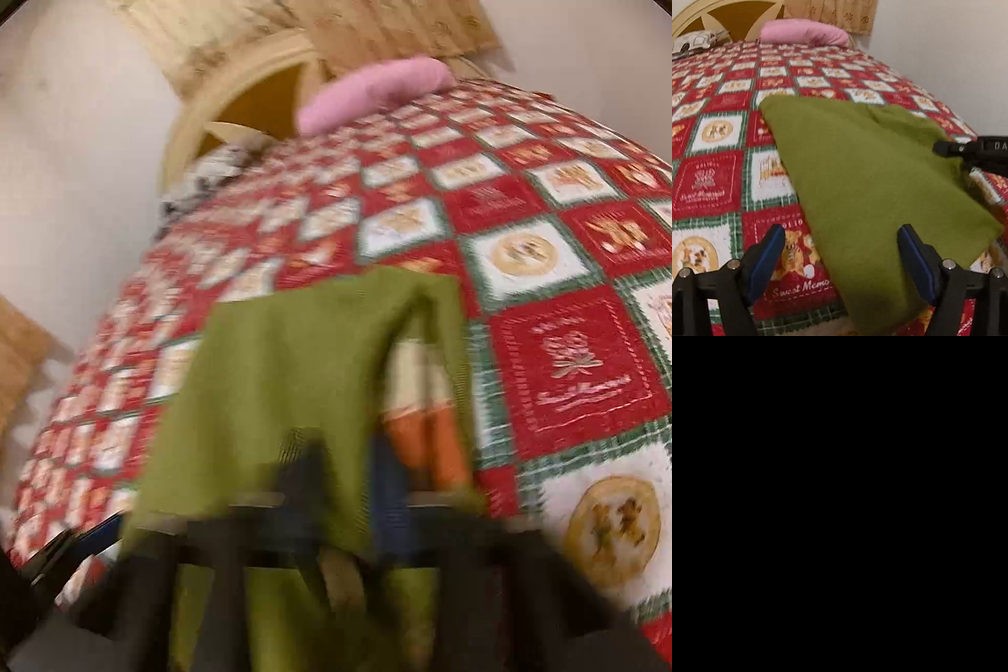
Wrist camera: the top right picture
The photo places the small olive-green garment seen at [863, 180] at a depth of 15.6 centimeters.
When the red patchwork bedspread seen at [703, 180] and the pink pillow seen at [804, 32] are compared by camera distance, the farther is the pink pillow.
From the camera's viewpoint, the closer of the point at [791, 112] and the point at [962, 55] is the point at [791, 112].
Between the point at [994, 183] and the small olive-green garment seen at [863, 180], the distance is 28.7 centimeters.
The point at [959, 175] has a depth from the camera of 19.9 centimeters.
The distance from the camera to the point at [744, 268] is 6.7 centimeters.
The distance from the camera to the point at [994, 183] is 25.7 centimeters.
